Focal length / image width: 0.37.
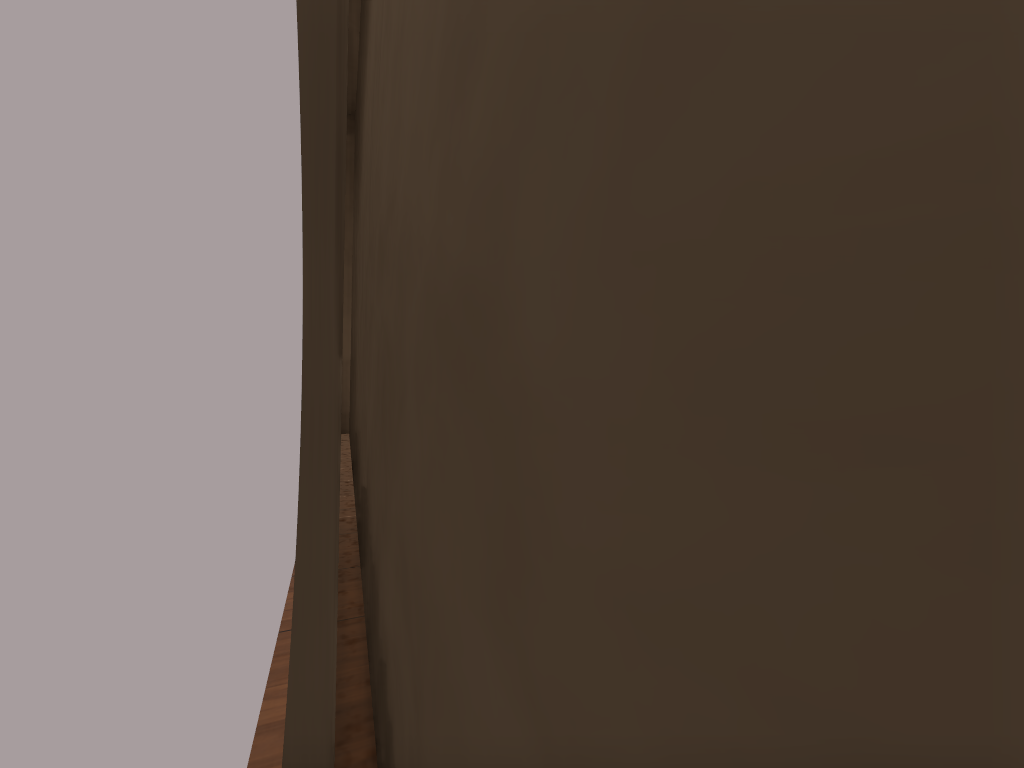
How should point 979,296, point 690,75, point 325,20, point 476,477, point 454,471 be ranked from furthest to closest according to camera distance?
point 454,471
point 476,477
point 690,75
point 979,296
point 325,20

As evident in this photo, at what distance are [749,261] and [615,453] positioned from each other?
8.1cm

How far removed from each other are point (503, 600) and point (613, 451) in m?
0.160

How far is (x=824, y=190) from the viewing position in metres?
0.091

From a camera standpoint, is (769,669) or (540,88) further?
(540,88)

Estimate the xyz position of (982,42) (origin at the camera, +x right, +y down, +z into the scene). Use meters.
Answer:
(0.079, -0.057, 0.068)

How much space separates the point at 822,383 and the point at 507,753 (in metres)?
0.289

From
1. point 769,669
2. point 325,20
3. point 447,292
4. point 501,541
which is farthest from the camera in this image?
point 447,292

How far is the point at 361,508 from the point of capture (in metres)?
2.004

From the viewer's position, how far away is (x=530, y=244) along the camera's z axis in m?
0.233

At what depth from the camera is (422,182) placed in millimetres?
566

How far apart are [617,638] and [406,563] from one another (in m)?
0.560

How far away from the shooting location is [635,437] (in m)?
0.147

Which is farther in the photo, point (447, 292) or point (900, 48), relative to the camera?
point (447, 292)

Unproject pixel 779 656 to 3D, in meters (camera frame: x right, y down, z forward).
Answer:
(0.064, 0.066, 0.098)

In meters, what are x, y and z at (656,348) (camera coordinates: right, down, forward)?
(0.049, -0.012, 0.138)

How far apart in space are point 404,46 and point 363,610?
1.839 m

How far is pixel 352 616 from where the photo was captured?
5.297 feet

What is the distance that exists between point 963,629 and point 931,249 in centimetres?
6.6

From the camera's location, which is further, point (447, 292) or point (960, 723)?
point (447, 292)

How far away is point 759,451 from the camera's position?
0.104 m

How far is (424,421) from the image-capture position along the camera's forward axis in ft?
1.714

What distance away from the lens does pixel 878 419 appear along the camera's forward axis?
81 mm
